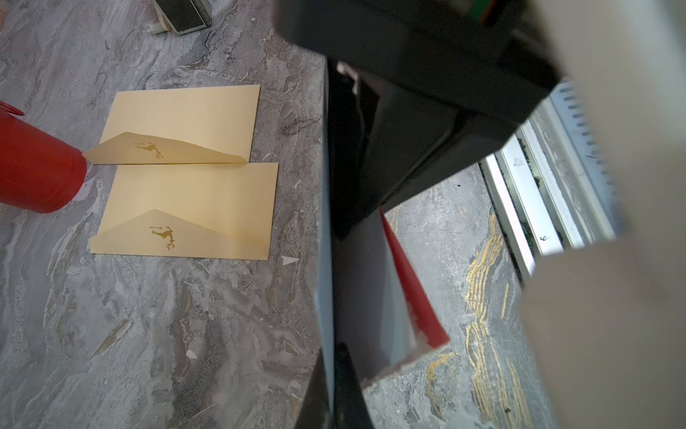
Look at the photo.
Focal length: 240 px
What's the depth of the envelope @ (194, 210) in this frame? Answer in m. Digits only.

0.283

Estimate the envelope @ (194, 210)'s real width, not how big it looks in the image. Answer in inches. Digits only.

4.2

